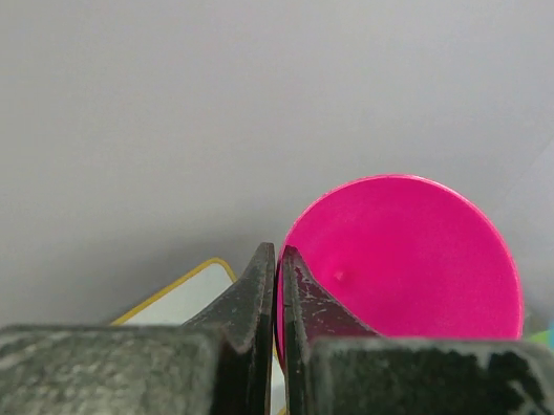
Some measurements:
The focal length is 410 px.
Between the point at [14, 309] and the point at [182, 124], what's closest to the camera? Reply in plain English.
The point at [182, 124], I think.

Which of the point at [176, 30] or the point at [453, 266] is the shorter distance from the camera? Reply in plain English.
The point at [453, 266] is nearer.

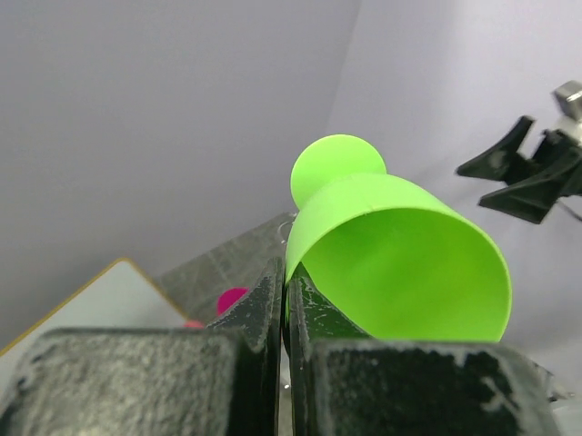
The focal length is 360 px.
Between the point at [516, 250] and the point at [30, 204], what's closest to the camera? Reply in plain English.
The point at [30, 204], I think.

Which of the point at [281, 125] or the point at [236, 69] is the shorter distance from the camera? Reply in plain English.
The point at [236, 69] is nearer.

